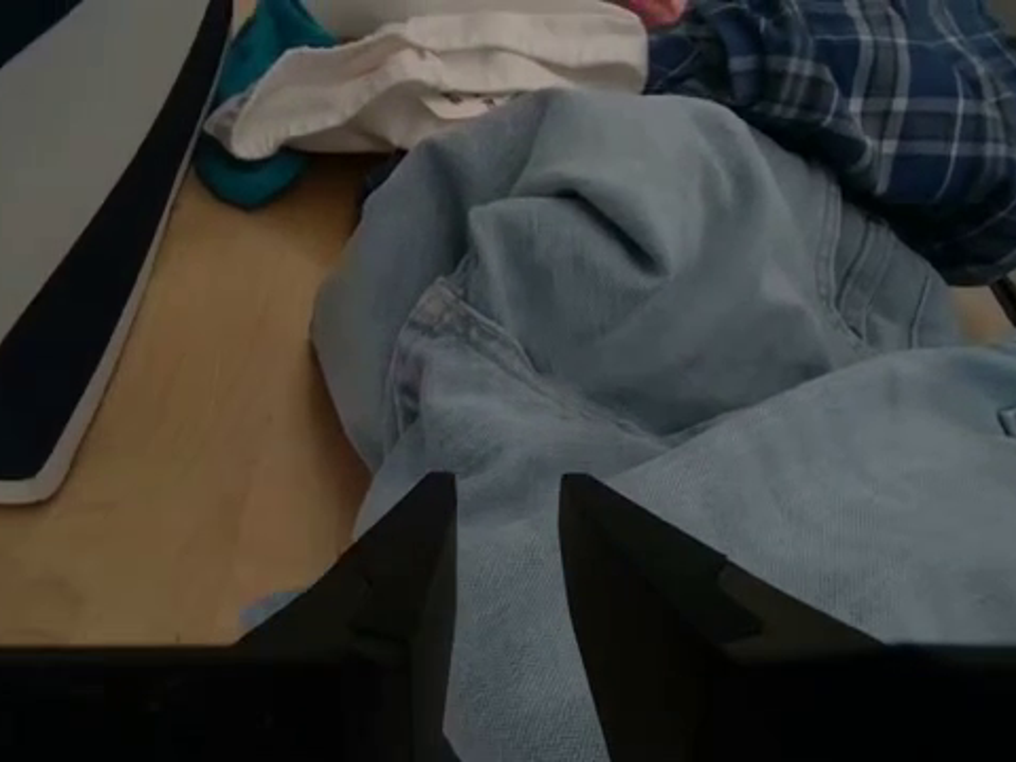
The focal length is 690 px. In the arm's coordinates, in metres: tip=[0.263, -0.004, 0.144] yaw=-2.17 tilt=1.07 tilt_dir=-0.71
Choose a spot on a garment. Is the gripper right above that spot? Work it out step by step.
Garment: pixel (892, 87)
Where the gripper would land: (390, 739)
Offset right in the picture ≈ 0.191 m
Offset up in the picture ≈ 0.238 m
Picture right, in the arm's axes = (cos(yaw), sin(yaw)) = (cos(-2.17), sin(-2.17)) = (-0.564, -0.826)
Picture up, in the arm's axes = (-sin(yaw), cos(yaw)) = (0.826, -0.564)
Move = offset right × picture right + offset up × picture up = 0.191 × (-0.564, -0.826) + 0.238 × (0.826, -0.564) = (0.089, -0.292) m
Goal = tip + move = (0.263, -0.004) + (0.089, -0.292) = (0.352, -0.296) m
Distance to move = √(0.089² + (-0.292)²) = 0.305 m
Lined up (within 0.02 m)? 0.305 ≥ 0.02, so no
